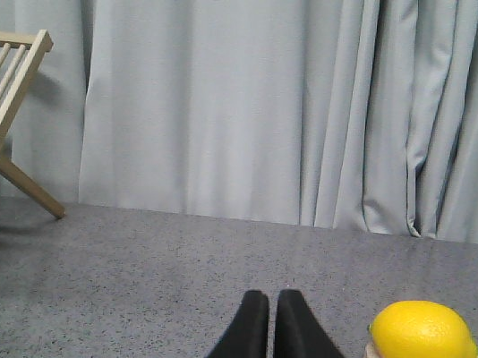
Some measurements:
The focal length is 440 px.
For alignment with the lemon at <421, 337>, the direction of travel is right.
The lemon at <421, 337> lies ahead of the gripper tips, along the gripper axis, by 212 mm.
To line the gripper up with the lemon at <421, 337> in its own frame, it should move 128 mm right and 172 mm down.
